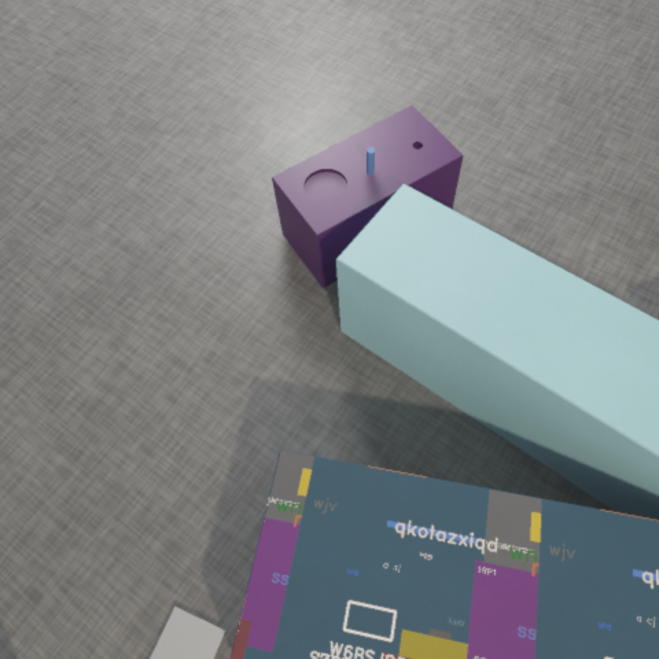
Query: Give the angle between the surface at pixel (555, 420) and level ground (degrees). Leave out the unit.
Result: 90
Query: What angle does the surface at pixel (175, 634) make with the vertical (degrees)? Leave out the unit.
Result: 90
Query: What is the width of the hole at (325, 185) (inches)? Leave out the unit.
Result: 1.2
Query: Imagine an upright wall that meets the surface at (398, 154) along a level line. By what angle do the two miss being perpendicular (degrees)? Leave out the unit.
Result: 0
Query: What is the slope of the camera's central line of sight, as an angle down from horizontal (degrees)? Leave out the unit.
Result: 63
